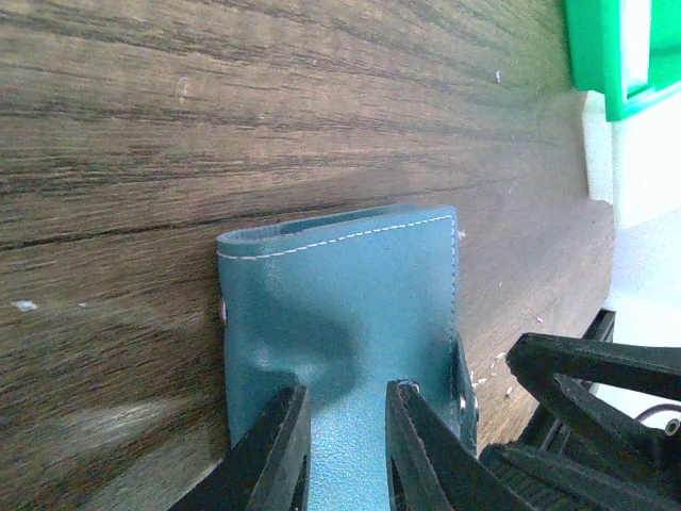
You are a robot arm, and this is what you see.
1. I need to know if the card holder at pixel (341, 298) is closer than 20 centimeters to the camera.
Yep
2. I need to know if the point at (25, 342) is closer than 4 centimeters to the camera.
Nope
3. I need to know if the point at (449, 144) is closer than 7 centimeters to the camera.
Nope
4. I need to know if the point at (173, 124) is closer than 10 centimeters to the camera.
Yep
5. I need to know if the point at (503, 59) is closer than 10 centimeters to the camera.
Nope
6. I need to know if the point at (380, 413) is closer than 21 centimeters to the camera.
Yep
